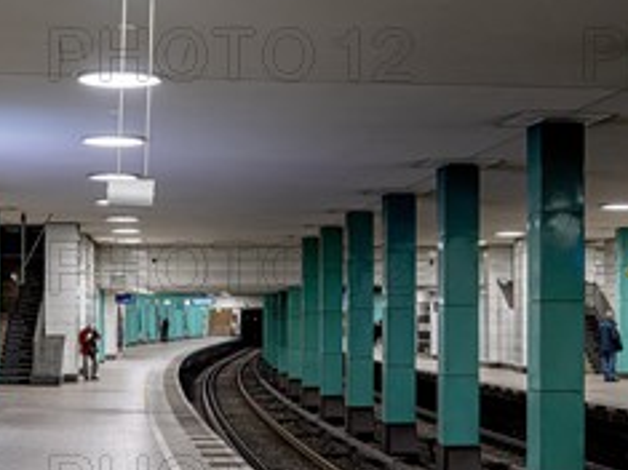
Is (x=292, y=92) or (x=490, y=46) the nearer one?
(x=490, y=46)

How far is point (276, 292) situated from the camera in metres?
62.2

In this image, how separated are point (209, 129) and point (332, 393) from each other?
18.8 meters

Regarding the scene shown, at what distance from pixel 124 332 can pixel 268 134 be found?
180ft

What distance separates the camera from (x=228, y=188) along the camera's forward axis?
2616 cm

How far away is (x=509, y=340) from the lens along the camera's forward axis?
47.2m

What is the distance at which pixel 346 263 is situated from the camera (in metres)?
33.8

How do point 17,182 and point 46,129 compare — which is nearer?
point 46,129

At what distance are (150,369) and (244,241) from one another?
572 cm

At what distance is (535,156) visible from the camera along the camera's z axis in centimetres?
1721

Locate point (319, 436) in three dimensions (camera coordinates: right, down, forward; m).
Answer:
(0.13, 4.76, 33.37)

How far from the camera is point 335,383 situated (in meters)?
35.9

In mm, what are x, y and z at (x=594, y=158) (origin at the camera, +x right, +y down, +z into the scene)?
(4231, -1149, 21319)

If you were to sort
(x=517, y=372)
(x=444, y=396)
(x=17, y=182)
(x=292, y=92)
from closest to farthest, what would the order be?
(x=292, y=92) → (x=444, y=396) → (x=17, y=182) → (x=517, y=372)

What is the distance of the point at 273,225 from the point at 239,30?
25168mm

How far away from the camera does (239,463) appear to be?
66.9 feet

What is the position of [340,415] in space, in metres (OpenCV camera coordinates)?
(0.67, 4.54, 35.59)

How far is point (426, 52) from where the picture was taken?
41.1 ft

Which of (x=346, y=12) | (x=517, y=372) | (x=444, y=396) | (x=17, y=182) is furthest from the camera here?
(x=517, y=372)

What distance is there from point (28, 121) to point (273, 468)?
1122cm

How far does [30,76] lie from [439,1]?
16.3 feet

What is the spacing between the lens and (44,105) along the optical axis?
15852mm
